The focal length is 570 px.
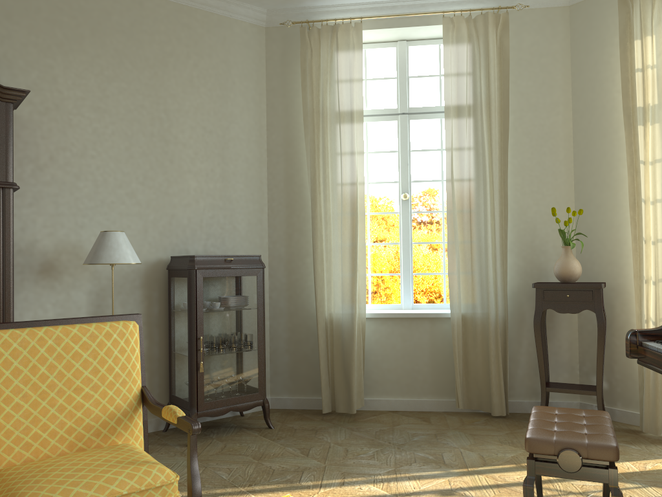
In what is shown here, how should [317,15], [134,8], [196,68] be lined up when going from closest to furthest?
[134,8] < [196,68] < [317,15]

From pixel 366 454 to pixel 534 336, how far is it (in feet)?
5.50

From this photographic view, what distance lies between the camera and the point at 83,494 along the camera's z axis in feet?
6.33

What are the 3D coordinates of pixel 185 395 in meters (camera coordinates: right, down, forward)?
(-1.09, 1.10, 4.29)

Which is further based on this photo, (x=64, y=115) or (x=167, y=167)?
(x=167, y=167)

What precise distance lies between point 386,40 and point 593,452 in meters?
4.20

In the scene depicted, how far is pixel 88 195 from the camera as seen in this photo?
14.1 ft

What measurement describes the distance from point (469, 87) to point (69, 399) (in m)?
3.93

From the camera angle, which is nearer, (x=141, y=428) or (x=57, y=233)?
(x=141, y=428)

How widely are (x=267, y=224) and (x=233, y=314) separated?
3.71ft

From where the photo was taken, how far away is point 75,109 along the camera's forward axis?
14.0 feet

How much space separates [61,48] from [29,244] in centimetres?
146

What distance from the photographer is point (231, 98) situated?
5056 mm

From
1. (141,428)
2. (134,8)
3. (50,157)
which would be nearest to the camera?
(141,428)

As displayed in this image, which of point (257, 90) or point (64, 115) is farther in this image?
point (257, 90)

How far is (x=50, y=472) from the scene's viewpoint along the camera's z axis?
2039 mm

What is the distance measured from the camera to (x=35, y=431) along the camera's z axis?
2.29 metres

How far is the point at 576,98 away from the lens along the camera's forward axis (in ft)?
16.1

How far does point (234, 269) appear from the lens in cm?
441

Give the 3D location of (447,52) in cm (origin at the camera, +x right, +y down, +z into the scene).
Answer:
(99, -167, 490)

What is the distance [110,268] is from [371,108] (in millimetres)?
2774

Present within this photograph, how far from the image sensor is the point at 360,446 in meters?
4.07

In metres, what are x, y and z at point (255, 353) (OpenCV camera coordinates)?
(-0.59, 0.82, 4.51)
